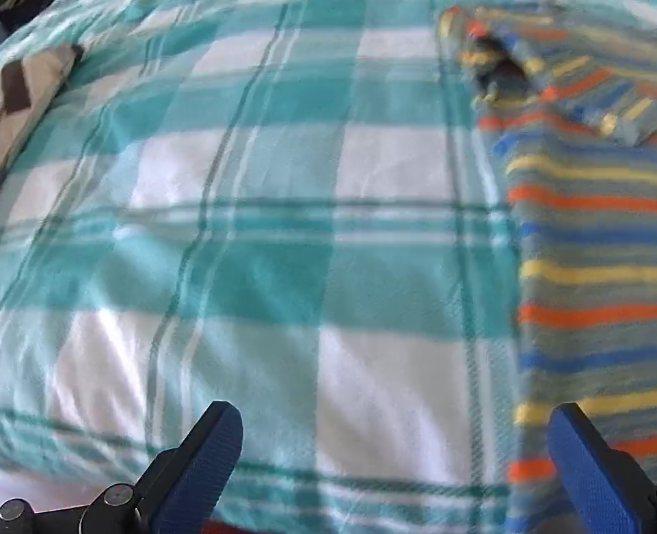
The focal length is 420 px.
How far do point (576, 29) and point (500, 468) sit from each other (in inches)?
17.80

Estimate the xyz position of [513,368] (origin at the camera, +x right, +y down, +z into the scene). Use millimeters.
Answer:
(92, 51, 192)

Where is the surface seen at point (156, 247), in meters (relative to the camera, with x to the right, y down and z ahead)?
(-0.121, -0.015, 0.279)

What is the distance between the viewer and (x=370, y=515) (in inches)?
7.02

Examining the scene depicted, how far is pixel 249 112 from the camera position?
33.8 centimetres

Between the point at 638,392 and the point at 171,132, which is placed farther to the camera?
the point at 171,132

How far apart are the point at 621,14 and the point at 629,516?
0.59m

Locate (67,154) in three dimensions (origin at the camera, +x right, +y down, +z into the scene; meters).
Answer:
(-0.278, -0.119, 0.371)

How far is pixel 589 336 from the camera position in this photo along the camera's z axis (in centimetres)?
19.2

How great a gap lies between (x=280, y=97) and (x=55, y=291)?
240 mm

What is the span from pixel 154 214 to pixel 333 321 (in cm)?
17.0

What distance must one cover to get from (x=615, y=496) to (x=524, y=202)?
0.21 meters

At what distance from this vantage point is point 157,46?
0.46 meters

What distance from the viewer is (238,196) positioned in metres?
0.29

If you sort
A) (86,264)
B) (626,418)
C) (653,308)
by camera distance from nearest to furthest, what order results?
(626,418)
(653,308)
(86,264)

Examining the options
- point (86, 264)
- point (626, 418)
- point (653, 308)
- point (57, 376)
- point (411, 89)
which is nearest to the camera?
point (626, 418)

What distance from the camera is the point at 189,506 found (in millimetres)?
77

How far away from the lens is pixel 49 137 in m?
0.40

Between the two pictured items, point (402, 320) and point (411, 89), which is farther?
point (411, 89)

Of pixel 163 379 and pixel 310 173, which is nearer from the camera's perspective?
pixel 163 379

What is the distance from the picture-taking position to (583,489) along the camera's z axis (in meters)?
0.07

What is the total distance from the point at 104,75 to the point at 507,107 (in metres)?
0.48

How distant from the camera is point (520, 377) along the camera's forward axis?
188 millimetres
